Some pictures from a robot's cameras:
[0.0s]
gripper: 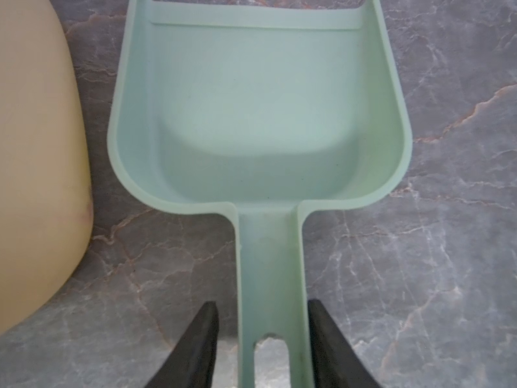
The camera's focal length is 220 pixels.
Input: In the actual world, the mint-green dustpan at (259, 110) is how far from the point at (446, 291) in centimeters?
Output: About 14.3cm.
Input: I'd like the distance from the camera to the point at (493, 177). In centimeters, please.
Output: About 13.3cm.
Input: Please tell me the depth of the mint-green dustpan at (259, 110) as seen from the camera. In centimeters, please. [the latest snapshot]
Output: About 12.9cm.
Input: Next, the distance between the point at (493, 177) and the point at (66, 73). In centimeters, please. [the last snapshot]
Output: About 24.8cm.
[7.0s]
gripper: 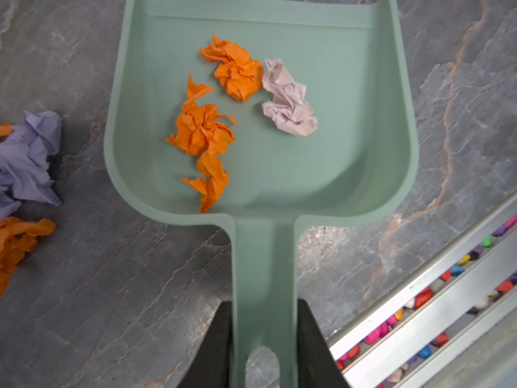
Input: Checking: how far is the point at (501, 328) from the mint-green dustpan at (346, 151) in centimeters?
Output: About 15.8cm.
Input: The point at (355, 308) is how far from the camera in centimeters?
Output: About 14.0cm.
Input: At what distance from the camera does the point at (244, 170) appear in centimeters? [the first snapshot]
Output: About 12.4cm.
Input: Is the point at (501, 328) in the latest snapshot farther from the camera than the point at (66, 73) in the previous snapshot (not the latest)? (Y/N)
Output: Y.
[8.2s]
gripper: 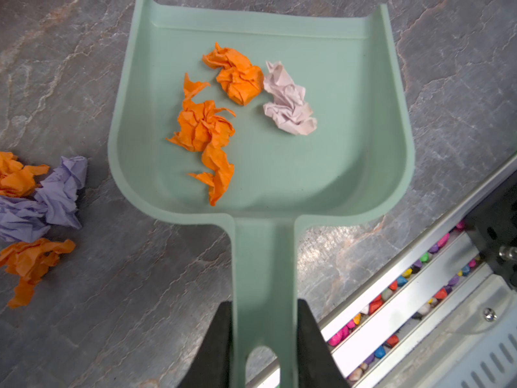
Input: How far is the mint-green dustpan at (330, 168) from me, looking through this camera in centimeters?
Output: About 13.0cm.
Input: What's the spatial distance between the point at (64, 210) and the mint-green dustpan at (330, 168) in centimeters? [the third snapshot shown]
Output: About 17.6cm.
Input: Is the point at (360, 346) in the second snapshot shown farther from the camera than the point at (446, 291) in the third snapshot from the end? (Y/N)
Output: Y.
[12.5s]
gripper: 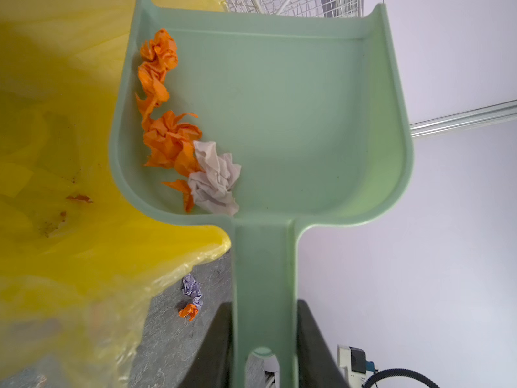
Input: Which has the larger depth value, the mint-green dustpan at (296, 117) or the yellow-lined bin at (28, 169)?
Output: The yellow-lined bin.
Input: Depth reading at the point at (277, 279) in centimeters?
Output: About 8.3cm.
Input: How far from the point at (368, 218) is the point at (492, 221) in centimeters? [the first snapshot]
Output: About 7.5cm.
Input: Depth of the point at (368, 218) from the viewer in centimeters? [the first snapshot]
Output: About 12.7cm.
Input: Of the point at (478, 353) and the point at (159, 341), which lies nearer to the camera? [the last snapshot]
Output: The point at (159, 341).
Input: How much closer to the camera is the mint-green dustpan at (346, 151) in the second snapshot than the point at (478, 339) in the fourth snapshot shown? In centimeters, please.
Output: 45.9cm.
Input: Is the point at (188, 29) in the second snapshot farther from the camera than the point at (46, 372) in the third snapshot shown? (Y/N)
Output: N.
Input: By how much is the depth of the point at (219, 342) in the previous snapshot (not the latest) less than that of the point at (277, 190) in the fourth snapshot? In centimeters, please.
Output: 5.9cm.
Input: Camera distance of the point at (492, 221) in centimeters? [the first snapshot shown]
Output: About 13.0cm.
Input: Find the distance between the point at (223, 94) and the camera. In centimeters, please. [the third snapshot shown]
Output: About 13.2cm.
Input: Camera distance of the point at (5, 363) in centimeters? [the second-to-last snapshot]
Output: About 14.9cm.
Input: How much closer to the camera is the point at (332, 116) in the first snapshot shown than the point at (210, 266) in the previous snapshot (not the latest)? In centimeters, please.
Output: 3.5cm.
